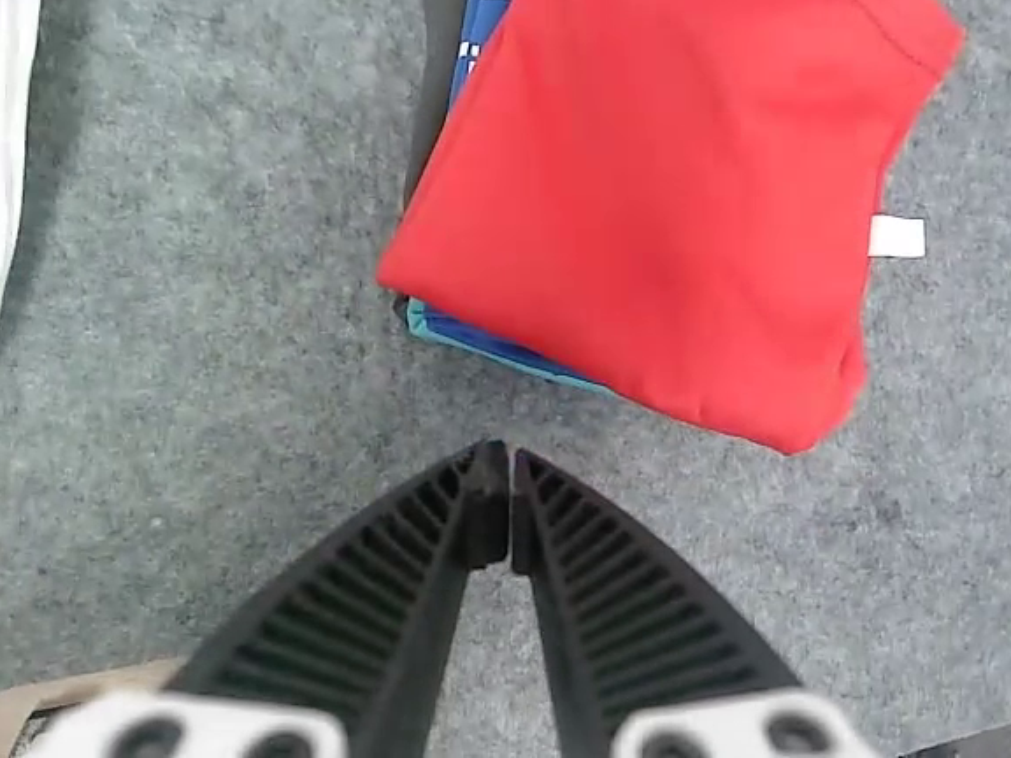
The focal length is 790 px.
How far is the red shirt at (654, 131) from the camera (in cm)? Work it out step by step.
Physical size ≈ 14.4 cm
Edge pixels: (455, 70), (879, 201)
Apparent size = √((879 − 455)² + (201 − 70)²) = 444 px
Depth = focal length × physical size ÷ apparent size = 790 × 14.4 ÷ 444 = 25.6 cm
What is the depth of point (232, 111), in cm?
26.5
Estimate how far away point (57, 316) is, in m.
0.245
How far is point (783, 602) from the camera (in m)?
0.325
